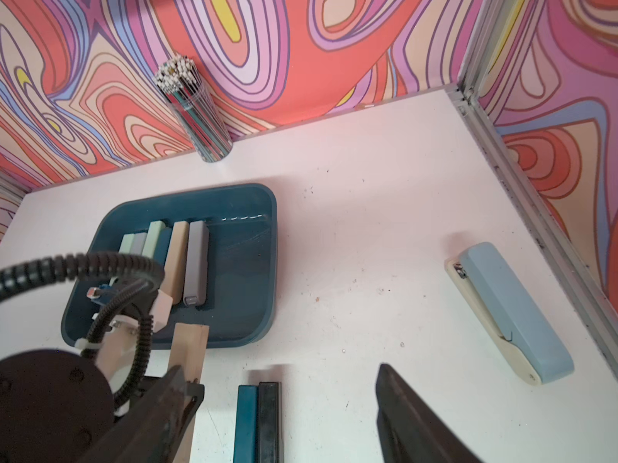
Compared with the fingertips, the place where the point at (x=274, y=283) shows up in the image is higher.
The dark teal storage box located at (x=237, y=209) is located 42.0 centimeters from the end effector's fingertips.
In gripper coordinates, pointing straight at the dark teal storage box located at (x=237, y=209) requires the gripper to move down.
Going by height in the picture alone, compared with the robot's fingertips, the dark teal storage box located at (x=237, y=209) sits higher.
